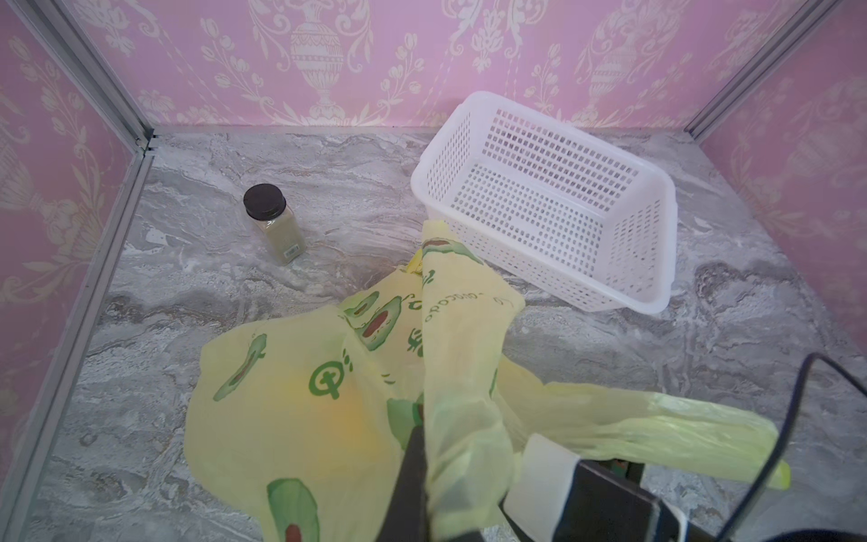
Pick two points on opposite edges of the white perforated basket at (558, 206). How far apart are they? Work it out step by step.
Physical size ≈ 35.6 cm
Opposite edges: (431, 143), (674, 265)
Apparent size = √((674 − 431)² + (265 − 143)²) = 272 px
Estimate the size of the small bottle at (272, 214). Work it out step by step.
Physical size ≈ 10.4 cm
Opposite edges: (253, 186), (299, 255)
Apparent size = √((299 − 253)² + (255 − 186)²) = 83 px
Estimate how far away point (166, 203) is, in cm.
45.2
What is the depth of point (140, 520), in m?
0.29
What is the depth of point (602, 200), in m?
0.53
